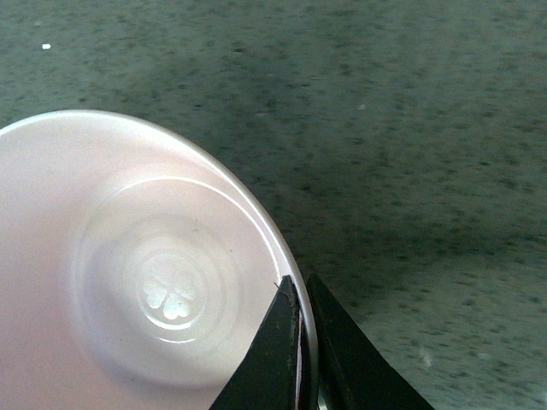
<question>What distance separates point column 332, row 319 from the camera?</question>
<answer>0.078 m.</answer>
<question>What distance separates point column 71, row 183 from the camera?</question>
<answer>0.124 m.</answer>
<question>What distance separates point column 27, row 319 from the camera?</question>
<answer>0.131 m.</answer>
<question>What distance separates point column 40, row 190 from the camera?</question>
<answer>0.121 m.</answer>
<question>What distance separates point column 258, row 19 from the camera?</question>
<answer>0.153 m.</answer>
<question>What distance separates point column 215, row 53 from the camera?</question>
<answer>0.157 m.</answer>
